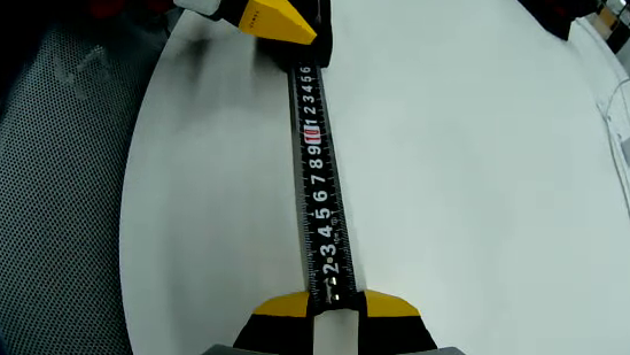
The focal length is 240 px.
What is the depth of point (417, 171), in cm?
14.5
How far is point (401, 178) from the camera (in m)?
0.144
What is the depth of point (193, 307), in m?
0.116
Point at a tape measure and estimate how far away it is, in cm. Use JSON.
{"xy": [327, 256], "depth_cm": 11.2}
